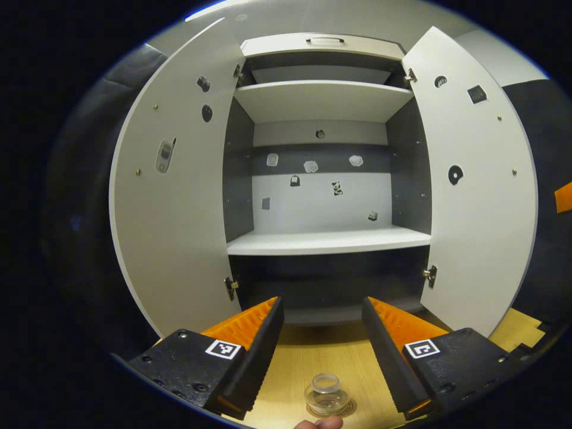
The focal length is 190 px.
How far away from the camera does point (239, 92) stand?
40.0cm

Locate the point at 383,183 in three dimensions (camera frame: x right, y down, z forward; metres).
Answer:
(0.335, -0.127, 0.593)

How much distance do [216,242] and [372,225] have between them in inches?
20.14

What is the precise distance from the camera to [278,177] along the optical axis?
2.071ft

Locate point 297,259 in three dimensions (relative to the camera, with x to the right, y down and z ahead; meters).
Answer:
(0.033, 0.167, 0.606)

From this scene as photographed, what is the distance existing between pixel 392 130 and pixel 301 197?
1.379 feet

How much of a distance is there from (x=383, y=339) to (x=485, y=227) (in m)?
0.270

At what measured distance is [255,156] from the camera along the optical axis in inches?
24.95

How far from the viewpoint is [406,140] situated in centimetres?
44.2

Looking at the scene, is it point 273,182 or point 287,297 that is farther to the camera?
point 273,182

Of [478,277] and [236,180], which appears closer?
[478,277]

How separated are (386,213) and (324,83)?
0.520 meters

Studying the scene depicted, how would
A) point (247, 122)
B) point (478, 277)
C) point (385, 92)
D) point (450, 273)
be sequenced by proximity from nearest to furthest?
point (478, 277), point (450, 273), point (385, 92), point (247, 122)

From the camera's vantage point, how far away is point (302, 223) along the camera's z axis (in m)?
0.638

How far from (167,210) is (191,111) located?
0.178 meters

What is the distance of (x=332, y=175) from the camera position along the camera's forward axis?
2.003 ft

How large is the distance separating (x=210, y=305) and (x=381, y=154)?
0.702m

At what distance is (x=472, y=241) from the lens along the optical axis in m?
0.197

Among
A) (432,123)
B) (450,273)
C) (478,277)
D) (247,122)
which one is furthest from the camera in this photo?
(247,122)

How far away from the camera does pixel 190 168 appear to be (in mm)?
268

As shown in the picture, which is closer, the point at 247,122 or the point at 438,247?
the point at 438,247

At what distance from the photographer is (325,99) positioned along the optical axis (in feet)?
1.469

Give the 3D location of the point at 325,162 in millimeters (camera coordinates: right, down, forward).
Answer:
(127, -198, 610)
